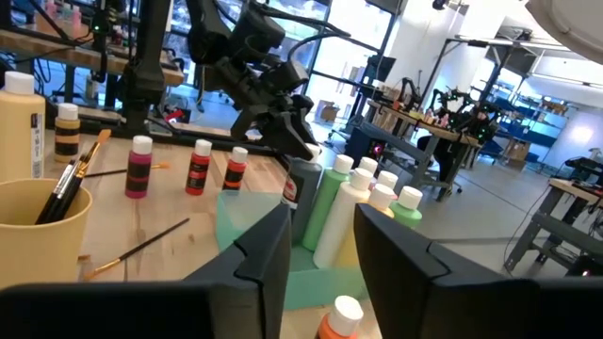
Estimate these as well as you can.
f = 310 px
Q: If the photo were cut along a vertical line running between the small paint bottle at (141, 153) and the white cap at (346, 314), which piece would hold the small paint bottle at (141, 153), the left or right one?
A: left
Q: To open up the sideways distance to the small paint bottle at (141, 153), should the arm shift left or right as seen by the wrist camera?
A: right
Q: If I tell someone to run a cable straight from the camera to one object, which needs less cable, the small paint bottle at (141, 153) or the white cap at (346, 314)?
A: the white cap
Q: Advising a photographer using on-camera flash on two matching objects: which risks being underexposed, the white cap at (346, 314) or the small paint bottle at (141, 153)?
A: the small paint bottle
